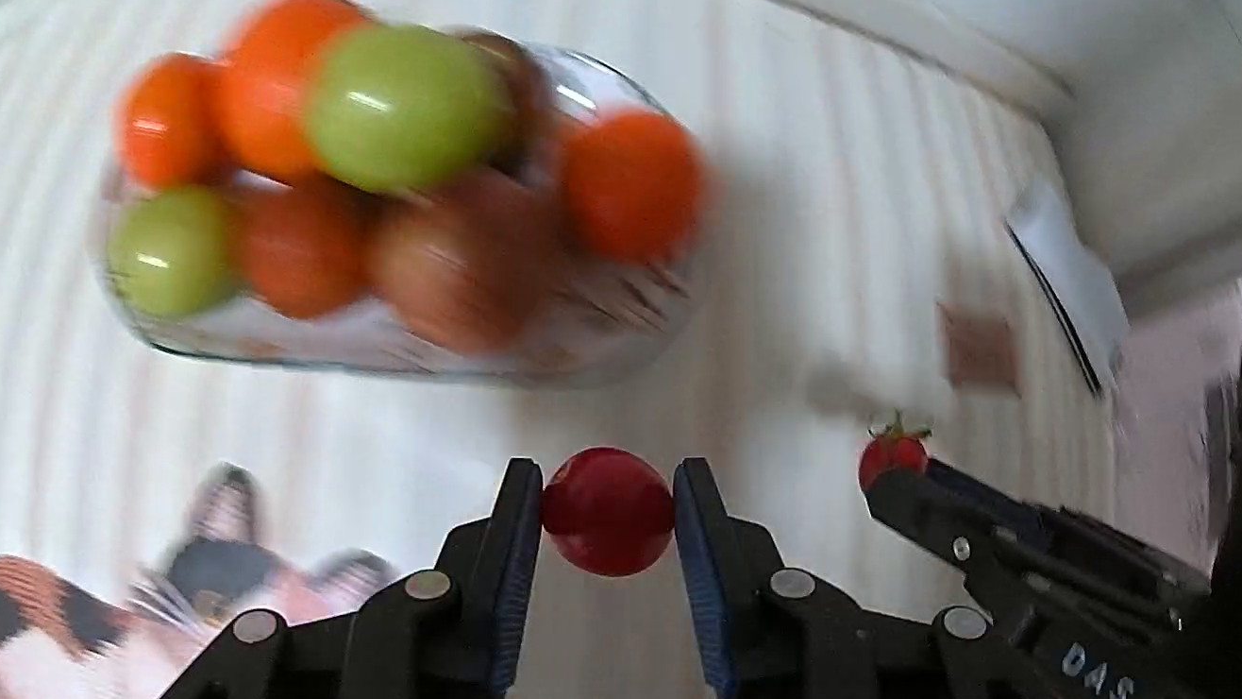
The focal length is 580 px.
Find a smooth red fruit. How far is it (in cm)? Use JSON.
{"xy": [606, 511], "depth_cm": 11.0}
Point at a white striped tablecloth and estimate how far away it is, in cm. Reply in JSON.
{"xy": [834, 135], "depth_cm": 31.9}
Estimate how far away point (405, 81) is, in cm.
14.9
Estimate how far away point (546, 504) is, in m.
0.113
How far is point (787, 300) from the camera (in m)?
0.280
